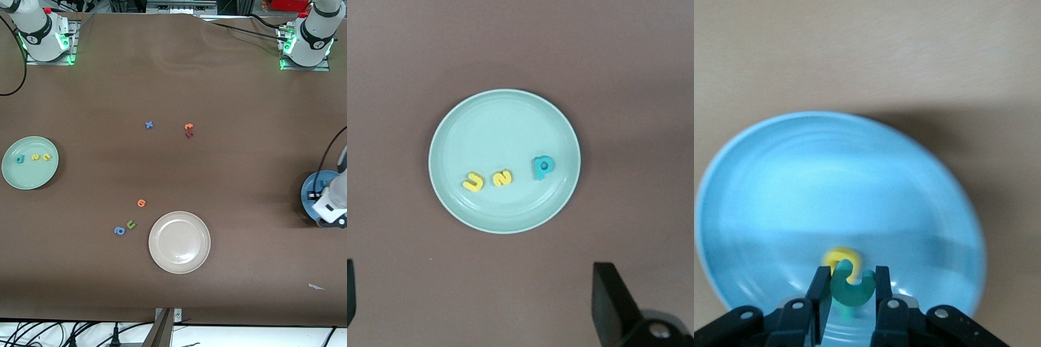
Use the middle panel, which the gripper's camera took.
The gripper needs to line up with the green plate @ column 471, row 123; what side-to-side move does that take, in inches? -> Something like 1.1 inches to the left.
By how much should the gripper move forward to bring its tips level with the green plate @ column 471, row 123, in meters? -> 0.377 meters along the approach axis.
